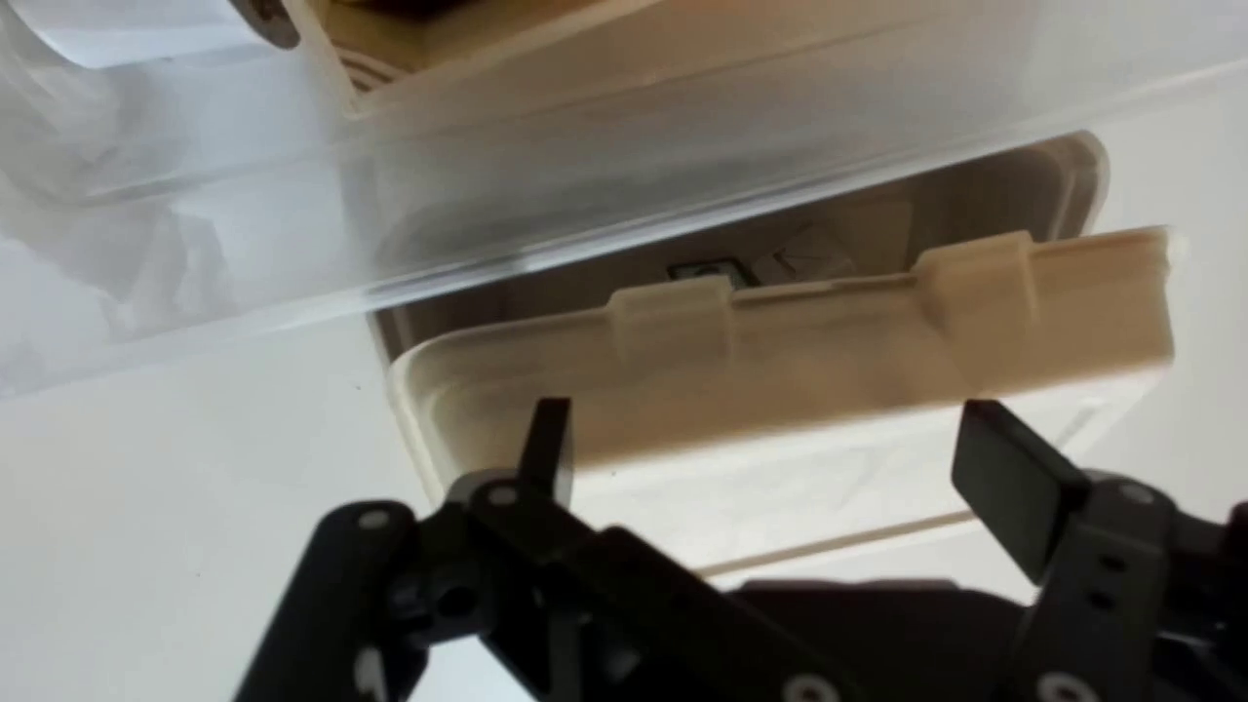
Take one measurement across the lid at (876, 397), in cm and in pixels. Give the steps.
Actual size ≈ 20.4 cm
Opposite edges: (415, 464), (1171, 355)
Apparent size = √((1171 − 415)² + (464 − 355)²) = 764 px
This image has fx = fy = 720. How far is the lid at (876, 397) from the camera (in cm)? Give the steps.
Distance from the camera = focal length × actual size ÷ apparent size = 720 × 20.4 ÷ 764 = 19.2 cm
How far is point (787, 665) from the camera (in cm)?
7.2
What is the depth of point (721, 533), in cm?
22.8
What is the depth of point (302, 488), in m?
0.301
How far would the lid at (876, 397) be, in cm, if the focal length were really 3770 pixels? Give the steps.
Distance from the camera = focal length × actual size ÷ apparent size = 3770 × 20.4 ÷ 764 = 100.7 cm
